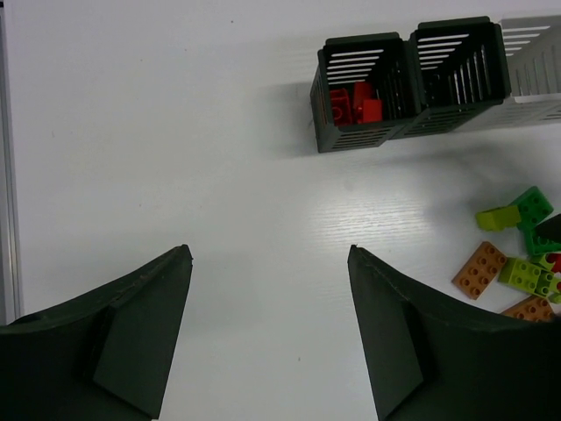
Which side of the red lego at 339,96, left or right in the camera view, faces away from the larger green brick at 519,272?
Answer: left
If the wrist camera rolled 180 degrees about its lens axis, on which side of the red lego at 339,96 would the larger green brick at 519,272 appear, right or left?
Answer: left
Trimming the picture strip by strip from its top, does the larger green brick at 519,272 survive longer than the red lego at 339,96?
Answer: yes
